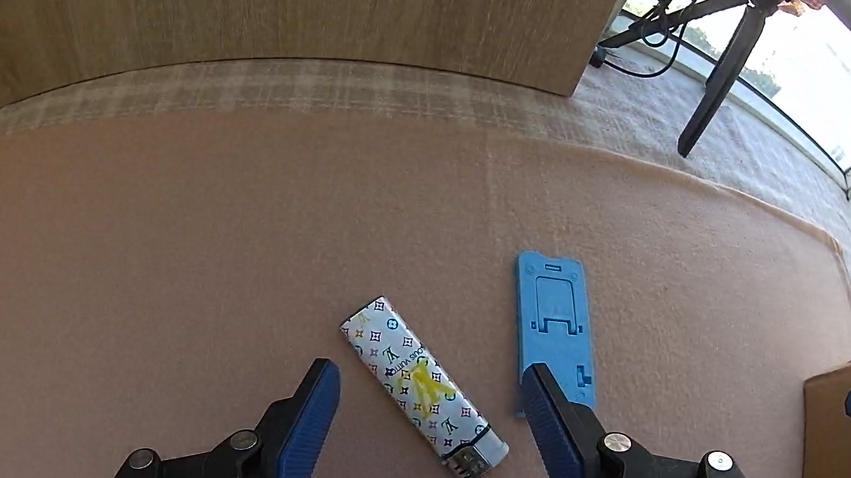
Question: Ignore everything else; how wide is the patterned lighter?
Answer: 2.2 cm

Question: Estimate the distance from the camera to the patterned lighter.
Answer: 13.8 cm

